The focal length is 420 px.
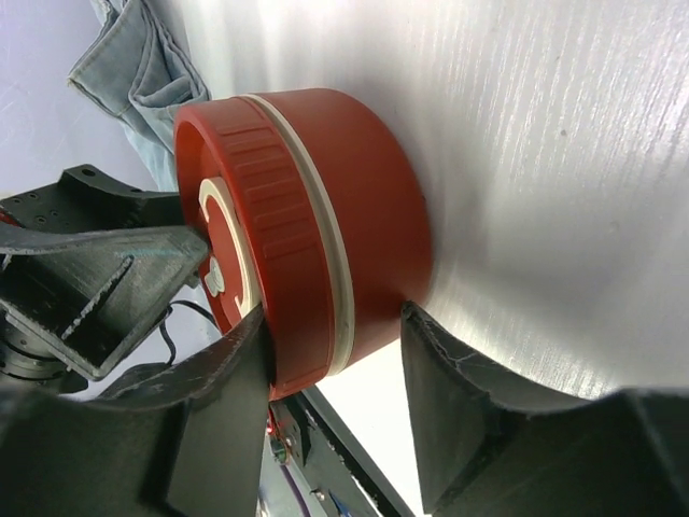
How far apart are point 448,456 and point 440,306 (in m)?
0.082

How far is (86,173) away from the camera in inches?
9.89

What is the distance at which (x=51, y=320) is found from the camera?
7.14 inches

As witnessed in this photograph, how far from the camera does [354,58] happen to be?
0.154 m

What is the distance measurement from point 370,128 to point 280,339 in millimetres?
76

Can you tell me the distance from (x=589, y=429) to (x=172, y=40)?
1.317 feet

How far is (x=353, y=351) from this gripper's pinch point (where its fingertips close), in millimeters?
16

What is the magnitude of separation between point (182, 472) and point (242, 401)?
0.029 metres

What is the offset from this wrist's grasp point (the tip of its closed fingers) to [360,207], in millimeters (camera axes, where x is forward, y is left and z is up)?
(-19, -7, 33)

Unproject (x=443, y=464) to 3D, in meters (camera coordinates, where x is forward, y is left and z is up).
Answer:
(0.084, -0.020, -0.041)

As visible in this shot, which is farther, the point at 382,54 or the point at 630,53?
the point at 382,54

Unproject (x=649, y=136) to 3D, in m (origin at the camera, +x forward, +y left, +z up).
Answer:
(0.083, -0.061, 0.025)

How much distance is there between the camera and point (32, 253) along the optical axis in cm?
16.9

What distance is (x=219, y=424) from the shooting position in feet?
0.238

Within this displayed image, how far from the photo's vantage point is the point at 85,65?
0.981ft

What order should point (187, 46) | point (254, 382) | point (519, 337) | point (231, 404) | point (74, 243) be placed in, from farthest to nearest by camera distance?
1. point (187, 46)
2. point (74, 243)
3. point (519, 337)
4. point (254, 382)
5. point (231, 404)

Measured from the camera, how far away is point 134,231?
17.3 cm

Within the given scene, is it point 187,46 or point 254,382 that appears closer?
point 254,382

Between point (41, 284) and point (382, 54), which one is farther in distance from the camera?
point (41, 284)

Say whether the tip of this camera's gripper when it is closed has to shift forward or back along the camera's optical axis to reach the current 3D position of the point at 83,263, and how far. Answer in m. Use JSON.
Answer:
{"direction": "forward", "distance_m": 0.028}

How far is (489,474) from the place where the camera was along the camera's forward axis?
62 mm

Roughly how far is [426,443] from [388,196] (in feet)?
0.240

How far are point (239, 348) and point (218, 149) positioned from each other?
62 millimetres

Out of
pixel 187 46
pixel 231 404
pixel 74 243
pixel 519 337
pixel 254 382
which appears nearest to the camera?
pixel 231 404

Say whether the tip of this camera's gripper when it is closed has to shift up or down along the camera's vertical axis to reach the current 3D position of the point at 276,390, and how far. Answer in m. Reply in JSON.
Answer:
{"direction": "down", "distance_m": 0.025}

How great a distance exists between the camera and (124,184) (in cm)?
25.3

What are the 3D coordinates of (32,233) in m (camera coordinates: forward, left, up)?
(0.180, 0.135, 0.012)
